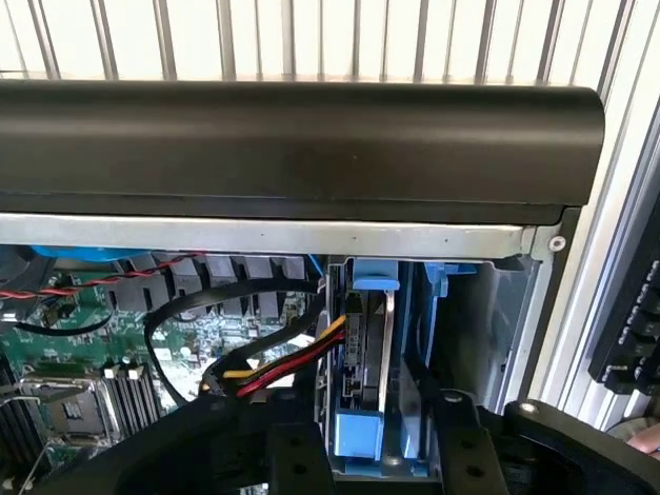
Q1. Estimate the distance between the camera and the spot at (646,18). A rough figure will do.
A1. 24 centimetres

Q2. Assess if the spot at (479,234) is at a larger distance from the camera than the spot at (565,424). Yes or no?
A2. yes

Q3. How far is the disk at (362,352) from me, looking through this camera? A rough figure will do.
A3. 17 centimetres

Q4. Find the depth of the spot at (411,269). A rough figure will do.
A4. 19 centimetres

